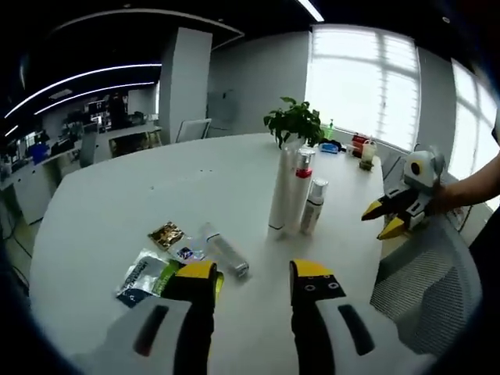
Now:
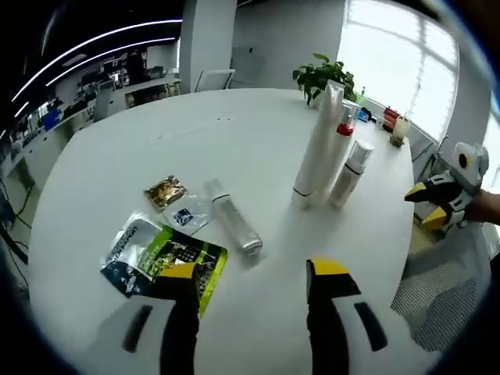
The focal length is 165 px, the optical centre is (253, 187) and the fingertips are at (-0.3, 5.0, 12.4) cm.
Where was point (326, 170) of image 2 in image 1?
[293, 206]
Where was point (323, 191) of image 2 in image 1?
[294, 223]
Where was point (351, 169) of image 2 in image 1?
[312, 203]
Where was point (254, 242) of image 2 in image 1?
[242, 265]
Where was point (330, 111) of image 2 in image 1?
[288, 164]
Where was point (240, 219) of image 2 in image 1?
[230, 250]
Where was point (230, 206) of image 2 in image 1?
[221, 242]
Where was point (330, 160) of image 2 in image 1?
[295, 198]
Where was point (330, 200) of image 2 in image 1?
[301, 228]
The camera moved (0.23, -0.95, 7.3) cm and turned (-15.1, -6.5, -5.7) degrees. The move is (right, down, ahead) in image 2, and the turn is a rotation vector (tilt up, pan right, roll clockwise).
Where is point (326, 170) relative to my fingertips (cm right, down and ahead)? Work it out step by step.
In image 1: (293, 206)
Lens distortion: too large to triangulate
Depth by eye ≈ 24.8 cm
Right of the camera ≈ 11.7 cm
Down from the camera ≈ -2.7 cm
Offset = (right, down, depth) − fingertips = (11.7, -2.7, 24.8) − (-0.3, 5.0, 12.4) = (12.0, -7.7, 12.4) cm
Is that point where the fingertips would close? no
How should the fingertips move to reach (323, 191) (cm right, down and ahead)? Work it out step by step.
In image 1: (294, 223)
Lens distortion: too large to triangulate
Depth by eye ≈ 27.4 cm
Right of the camera ≈ 12.5 cm
Down from the camera ≈ 0.8 cm
Offset = (right, down, depth) − fingertips = (12.5, 0.8, 27.4) − (-0.3, 5.0, 12.4) = (12.8, -4.2, 15.0) cm
Is that point where the fingertips would close? no
